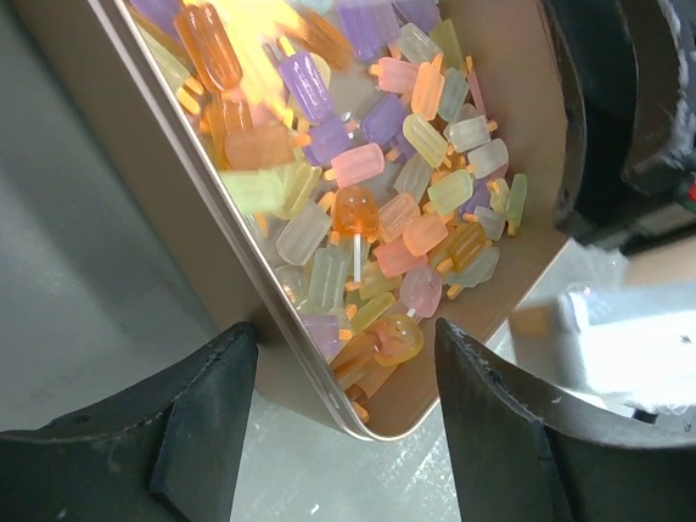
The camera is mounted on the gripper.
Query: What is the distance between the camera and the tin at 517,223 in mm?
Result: 252 millimeters
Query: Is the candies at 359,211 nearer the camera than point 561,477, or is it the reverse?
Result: point 561,477
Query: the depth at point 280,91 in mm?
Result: 183 millimeters
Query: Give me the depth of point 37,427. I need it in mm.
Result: 136 millimeters
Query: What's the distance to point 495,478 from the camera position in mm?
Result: 88 millimeters
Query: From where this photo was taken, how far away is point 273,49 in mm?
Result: 183 millimeters
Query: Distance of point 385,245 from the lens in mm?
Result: 209 millimeters
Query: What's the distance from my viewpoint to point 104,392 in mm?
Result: 148 millimeters
